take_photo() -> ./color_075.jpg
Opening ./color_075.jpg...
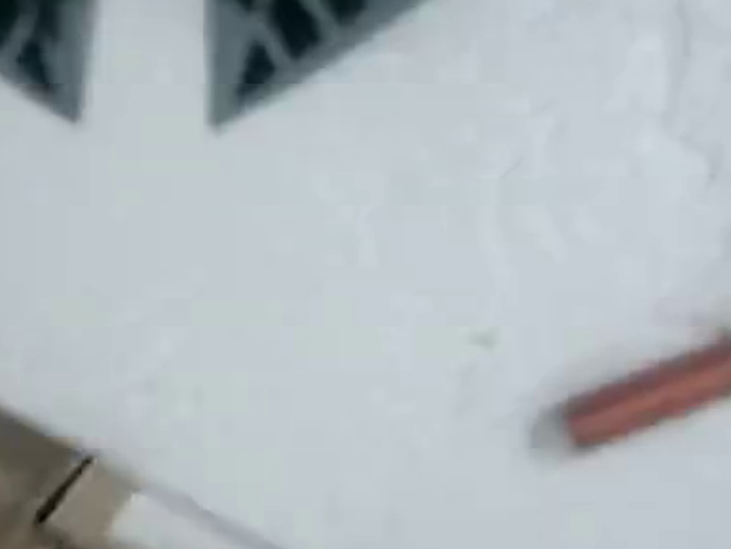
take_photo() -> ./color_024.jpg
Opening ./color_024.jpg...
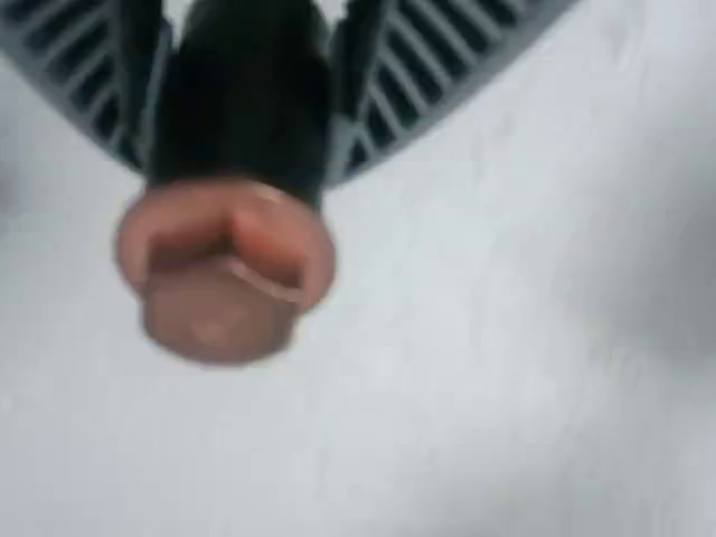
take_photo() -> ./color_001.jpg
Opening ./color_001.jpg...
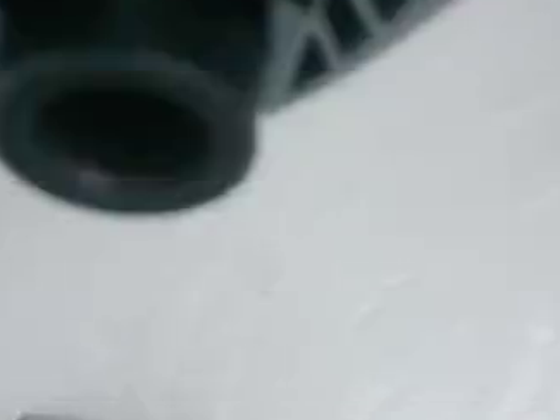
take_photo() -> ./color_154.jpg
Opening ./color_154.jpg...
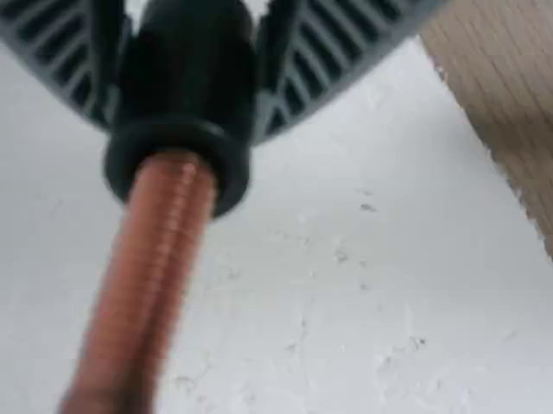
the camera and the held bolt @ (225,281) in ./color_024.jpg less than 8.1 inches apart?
Yep.
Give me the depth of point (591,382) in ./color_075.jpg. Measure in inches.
Depth: 10.4 inches.
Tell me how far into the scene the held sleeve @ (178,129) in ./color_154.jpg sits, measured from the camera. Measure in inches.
About 2.2 inches from the camera.
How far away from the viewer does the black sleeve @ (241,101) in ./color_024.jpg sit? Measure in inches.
Roughly 4.2 inches from the viewpoint.
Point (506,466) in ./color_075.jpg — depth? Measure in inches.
10.3 inches or so.
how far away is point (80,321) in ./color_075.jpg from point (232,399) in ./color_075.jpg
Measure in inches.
Estimated: 2.1 inches.
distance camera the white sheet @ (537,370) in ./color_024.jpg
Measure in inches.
10.3 inches.
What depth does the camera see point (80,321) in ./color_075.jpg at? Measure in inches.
The camera is 10.4 inches from point (80,321) in ./color_075.jpg.
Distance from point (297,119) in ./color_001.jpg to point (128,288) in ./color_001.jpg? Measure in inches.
3.5 inches
